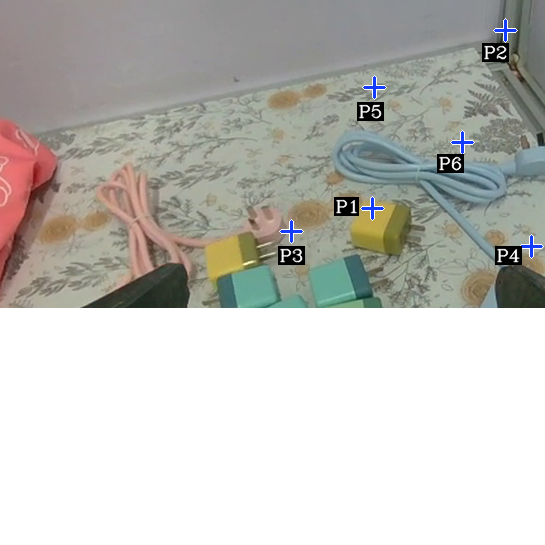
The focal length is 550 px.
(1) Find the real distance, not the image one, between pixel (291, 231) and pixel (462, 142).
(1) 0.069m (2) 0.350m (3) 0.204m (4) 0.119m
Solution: (3) 0.204m
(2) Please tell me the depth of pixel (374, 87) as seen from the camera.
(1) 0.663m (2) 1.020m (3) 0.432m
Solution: (1) 0.663m
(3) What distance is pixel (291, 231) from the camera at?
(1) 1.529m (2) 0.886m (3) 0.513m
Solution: (3) 0.513m
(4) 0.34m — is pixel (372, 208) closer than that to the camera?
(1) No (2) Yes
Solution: (1) No
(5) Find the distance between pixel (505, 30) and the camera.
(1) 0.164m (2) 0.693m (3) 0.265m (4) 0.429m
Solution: (2) 0.693m
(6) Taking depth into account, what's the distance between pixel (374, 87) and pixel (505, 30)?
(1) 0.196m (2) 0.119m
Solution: (1) 0.196m
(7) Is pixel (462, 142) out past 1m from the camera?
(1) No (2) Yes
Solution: (1) No
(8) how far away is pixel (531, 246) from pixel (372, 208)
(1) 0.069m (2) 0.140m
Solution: (2) 0.140m
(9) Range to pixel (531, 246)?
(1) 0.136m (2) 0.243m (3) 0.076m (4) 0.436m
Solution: (4) 0.436m
